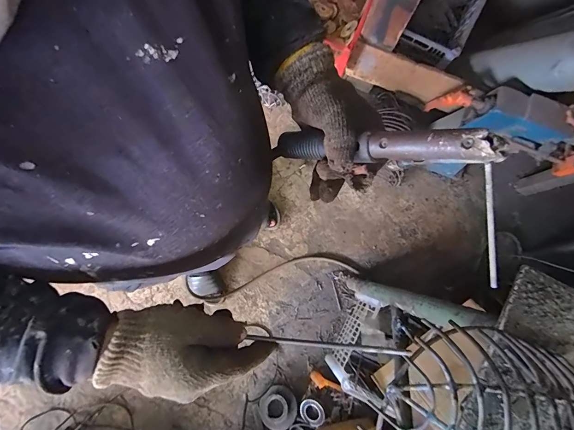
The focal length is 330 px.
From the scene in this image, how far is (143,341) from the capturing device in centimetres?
27.4

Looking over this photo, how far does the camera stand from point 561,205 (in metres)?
1.201

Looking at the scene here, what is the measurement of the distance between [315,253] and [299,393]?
0.507 metres

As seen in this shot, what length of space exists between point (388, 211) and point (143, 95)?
4.020 feet

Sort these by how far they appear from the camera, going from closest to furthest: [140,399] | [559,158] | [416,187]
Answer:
[559,158], [140,399], [416,187]

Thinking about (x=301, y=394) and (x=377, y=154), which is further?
(x=301, y=394)

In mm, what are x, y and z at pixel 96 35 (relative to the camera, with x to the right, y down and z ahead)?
(-92, -87, 158)

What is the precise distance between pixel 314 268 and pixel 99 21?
1.161 m

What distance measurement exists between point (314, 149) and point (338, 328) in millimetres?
1010

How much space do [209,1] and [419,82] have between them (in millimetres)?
1168

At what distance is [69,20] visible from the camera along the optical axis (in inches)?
5.80

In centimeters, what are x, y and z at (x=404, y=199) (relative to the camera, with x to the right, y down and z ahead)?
(47.1, -6.2, 132.1)

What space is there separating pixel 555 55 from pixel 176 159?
3.549 ft

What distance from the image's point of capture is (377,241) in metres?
1.292

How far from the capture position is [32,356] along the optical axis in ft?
0.832

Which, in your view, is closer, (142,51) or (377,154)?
(142,51)

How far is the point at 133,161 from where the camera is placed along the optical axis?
211 mm

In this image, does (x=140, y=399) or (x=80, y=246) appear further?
(x=140, y=399)

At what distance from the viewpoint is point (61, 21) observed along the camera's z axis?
14.6cm

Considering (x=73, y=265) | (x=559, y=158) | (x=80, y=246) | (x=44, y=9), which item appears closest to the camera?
(x=44, y=9)

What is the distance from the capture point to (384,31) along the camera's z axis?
1055 millimetres

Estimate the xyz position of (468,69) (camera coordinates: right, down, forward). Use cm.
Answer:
(64.8, -51.9, 117.6)

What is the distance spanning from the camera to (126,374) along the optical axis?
0.275 meters
